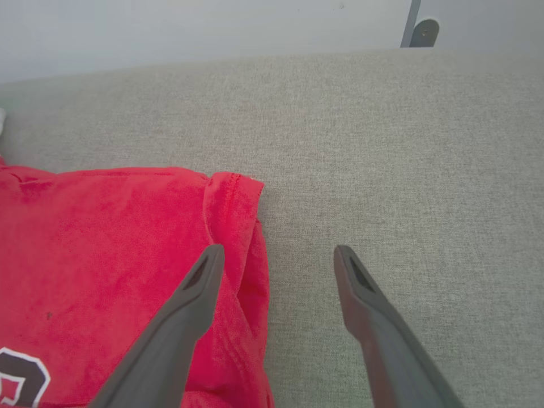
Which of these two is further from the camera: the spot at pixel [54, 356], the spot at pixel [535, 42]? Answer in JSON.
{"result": "spot at pixel [535, 42]"}

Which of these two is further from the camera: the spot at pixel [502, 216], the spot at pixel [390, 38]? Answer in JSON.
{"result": "spot at pixel [390, 38]"}

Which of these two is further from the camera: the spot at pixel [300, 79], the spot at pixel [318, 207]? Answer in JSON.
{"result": "spot at pixel [300, 79]"}

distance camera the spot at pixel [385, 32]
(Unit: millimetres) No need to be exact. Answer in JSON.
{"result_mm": 465}

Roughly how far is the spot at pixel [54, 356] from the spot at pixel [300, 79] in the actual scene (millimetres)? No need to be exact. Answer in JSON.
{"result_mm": 290}

